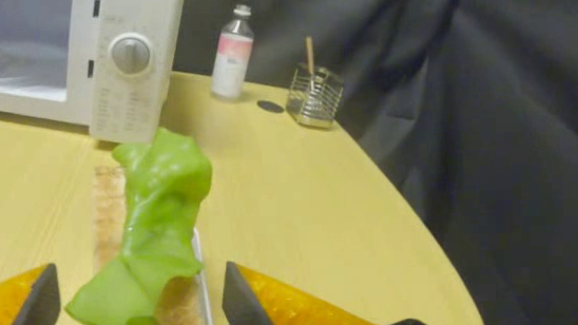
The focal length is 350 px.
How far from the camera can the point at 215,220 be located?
336 millimetres

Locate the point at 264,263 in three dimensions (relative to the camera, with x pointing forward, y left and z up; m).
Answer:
(0.308, 0.017, -0.107)

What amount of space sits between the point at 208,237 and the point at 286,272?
0.09 metres

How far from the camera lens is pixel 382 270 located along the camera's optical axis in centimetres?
35.6

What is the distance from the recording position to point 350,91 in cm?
85.6

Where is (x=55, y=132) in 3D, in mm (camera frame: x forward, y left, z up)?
(347, 290, 40)

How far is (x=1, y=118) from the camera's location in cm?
31.8

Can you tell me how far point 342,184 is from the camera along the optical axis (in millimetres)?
496

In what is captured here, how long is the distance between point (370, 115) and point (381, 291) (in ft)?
2.24

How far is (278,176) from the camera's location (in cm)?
45.5

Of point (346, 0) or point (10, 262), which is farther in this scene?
point (346, 0)

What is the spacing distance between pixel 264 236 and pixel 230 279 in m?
0.20

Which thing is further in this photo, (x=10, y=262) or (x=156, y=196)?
(x=10, y=262)

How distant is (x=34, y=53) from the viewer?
0.33 metres

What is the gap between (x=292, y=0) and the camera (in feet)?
2.15

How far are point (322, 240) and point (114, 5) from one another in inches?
14.05

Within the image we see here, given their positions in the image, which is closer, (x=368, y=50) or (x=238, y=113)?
(x=238, y=113)

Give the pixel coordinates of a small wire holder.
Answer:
[314, 95]
